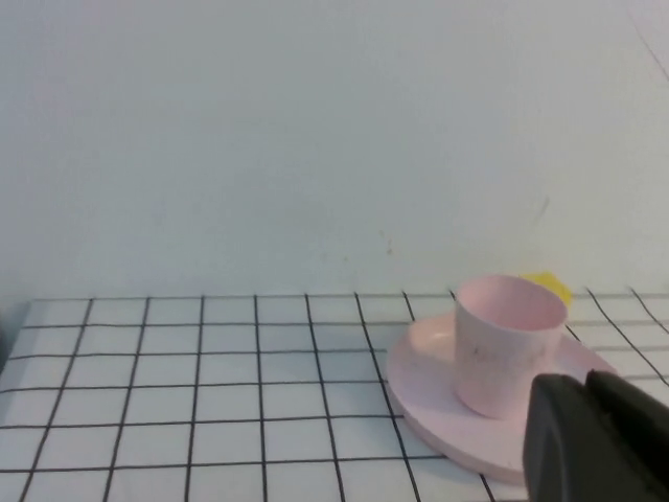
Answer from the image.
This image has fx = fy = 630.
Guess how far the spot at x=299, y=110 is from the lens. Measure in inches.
21.3 in

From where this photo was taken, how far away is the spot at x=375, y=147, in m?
0.568 m

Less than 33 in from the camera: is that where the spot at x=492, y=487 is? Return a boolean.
True

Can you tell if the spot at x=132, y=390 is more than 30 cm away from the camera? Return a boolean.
True

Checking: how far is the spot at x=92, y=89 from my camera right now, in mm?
510 mm

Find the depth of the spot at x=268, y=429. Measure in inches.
18.1 in

